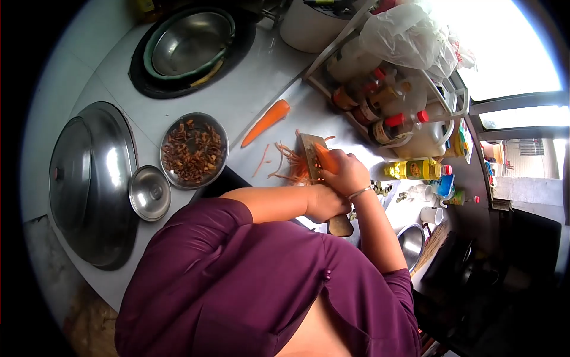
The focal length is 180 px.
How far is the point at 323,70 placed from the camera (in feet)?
1.727

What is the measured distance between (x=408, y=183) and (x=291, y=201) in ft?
2.106

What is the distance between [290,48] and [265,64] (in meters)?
0.114

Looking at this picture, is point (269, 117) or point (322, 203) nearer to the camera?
point (322, 203)

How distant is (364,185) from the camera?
0.368 metres

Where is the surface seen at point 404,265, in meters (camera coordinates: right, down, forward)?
(0.229, 0.177, 0.324)

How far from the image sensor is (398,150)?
643 millimetres

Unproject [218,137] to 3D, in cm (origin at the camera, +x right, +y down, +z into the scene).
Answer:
(-22.1, -12.7, 45.3)

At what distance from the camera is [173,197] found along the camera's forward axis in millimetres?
414

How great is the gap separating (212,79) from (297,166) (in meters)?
0.388

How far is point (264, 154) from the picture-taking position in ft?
1.781

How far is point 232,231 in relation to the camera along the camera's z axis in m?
0.232

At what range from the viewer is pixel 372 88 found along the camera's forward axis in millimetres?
448

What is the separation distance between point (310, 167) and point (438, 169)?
479mm

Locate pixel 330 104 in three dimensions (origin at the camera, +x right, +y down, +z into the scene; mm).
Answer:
(113, -286, 611)

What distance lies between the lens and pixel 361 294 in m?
0.207

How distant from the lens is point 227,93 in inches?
17.98

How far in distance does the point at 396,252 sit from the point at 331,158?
0.857 ft

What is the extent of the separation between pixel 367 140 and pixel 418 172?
23.3 cm

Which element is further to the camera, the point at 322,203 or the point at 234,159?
the point at 234,159
